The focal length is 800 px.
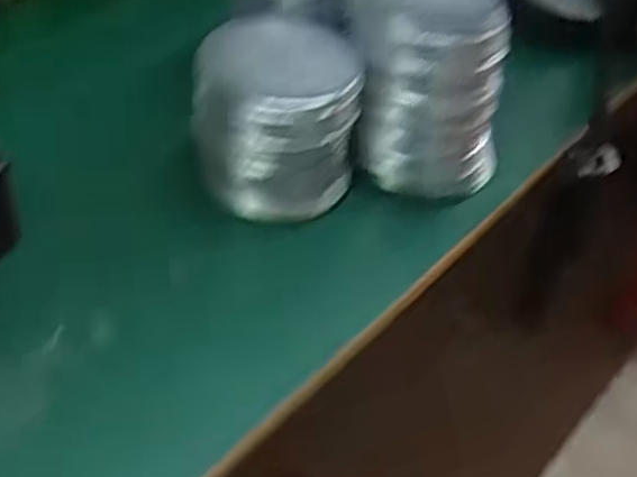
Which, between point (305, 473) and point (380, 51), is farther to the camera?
point (305, 473)

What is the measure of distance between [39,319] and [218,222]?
113 mm

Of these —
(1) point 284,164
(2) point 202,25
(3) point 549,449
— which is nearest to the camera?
(1) point 284,164

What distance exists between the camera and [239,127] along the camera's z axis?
451 millimetres

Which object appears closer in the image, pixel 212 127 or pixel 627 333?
pixel 212 127

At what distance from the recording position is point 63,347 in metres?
0.41

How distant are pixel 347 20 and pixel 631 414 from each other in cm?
108.7

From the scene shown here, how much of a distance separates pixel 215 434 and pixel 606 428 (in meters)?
1.00

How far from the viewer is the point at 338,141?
47.4 centimetres

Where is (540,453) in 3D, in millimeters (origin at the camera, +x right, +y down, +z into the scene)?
(333, 324, 1219)

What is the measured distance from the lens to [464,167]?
1.683 feet

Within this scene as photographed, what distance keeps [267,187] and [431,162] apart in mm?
106

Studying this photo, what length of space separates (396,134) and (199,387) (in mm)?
202

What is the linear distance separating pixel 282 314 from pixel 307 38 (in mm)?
178

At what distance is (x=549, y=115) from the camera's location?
0.65 metres

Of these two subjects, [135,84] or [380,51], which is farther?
[135,84]

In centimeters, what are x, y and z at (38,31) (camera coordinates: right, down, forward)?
(-26.3, -19.5, 74.1)

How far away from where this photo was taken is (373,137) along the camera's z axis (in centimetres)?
49.7

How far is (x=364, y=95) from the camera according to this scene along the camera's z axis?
477mm

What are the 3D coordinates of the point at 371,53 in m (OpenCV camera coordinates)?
(0.031, -0.109, 0.474)

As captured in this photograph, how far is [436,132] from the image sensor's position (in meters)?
0.49

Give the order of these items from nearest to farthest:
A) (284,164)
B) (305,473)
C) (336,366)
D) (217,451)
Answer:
(336,366) < (284,164) < (217,451) < (305,473)

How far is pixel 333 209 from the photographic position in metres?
0.51
